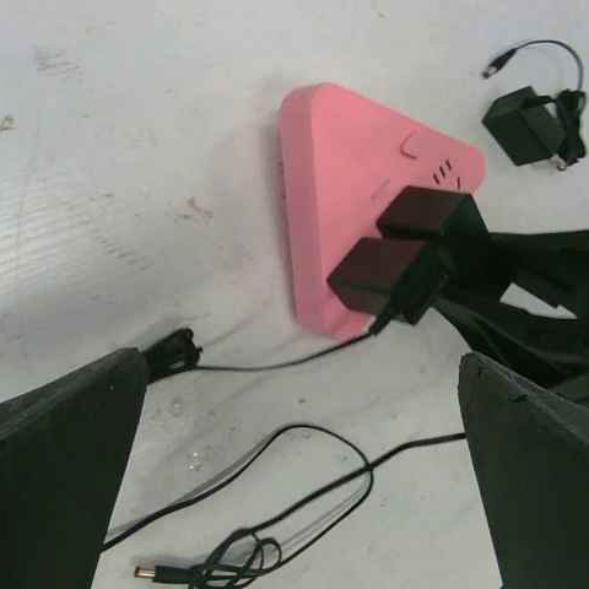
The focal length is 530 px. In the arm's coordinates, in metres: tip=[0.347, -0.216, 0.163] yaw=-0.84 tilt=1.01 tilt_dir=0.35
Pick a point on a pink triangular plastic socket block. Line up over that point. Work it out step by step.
Pink triangular plastic socket block: at (358, 152)
Where the gripper would land: (166, 338)
Offset right in the picture ≈ 0.083 m
Offset up in the picture ≈ 0.097 m
Picture right, in the arm's axes = (cos(yaw), sin(yaw)) = (cos(-0.84), sin(-0.84)) = (0.667, -0.745)
Picture up, in the arm's axes = (-sin(yaw), cos(yaw)) = (0.745, 0.667)
Move = offset right · picture right + offset up · picture up = 0.083 · (0.667, -0.745) + 0.097 · (0.745, 0.667) = (0.128, 0.003) m
Goal = tip + move = (0.347, -0.216) + (0.128, 0.003) = (0.475, -0.213) m
Length of the move = √(0.128² + 0.003²) = 0.128 m
Lined up before the move (within 0.02 m)? 0.128 ≥ 0.02, so no
